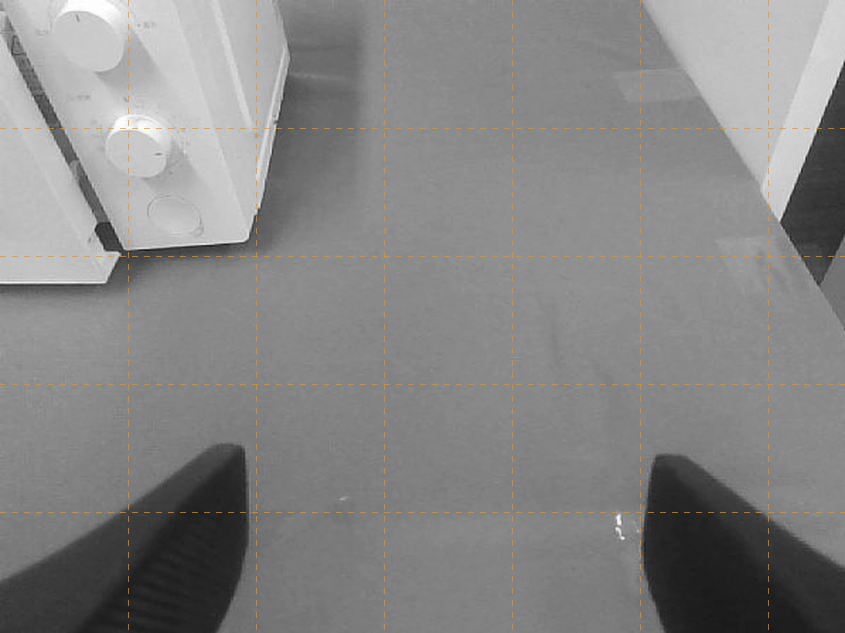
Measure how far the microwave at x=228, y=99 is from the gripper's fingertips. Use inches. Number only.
16.8

